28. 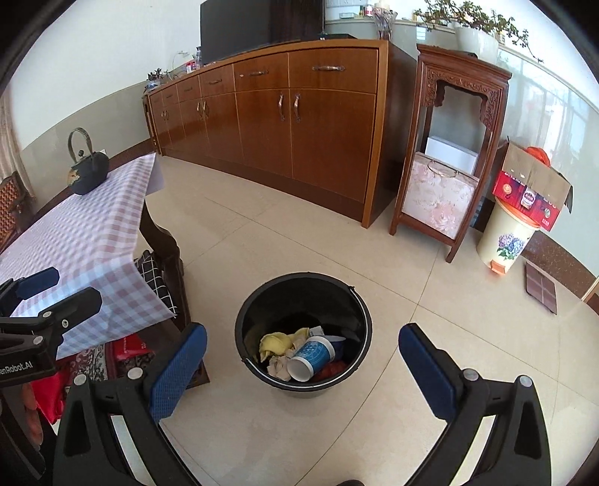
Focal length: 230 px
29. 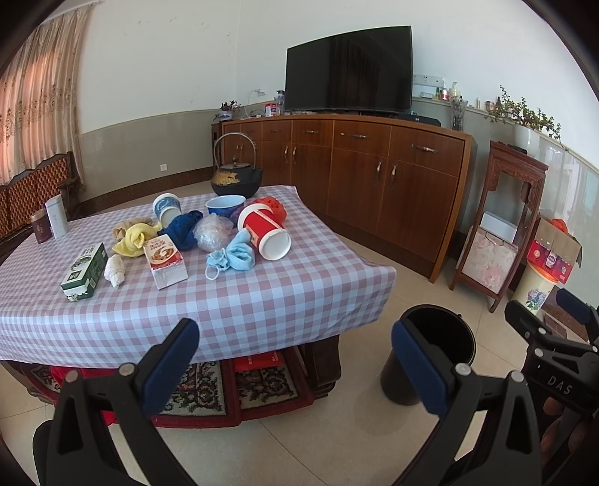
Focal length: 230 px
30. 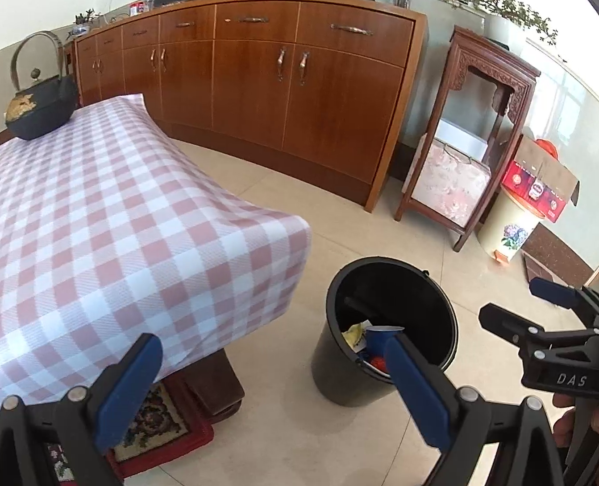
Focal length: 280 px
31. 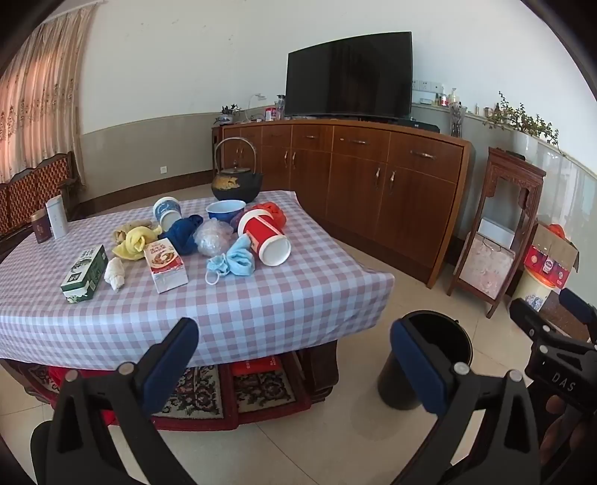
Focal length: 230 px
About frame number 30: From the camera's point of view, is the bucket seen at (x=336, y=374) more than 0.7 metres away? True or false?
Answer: False
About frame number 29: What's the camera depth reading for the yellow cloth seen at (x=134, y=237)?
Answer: 0.324 metres
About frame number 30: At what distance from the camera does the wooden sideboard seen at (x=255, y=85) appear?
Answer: 0.932 metres
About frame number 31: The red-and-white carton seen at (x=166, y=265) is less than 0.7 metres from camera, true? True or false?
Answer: True
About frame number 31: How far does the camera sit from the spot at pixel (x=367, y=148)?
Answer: 1.090 metres
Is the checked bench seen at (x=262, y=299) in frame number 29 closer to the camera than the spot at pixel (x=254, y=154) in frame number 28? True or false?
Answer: True
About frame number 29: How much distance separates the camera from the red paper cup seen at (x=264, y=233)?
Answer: 0.331 metres
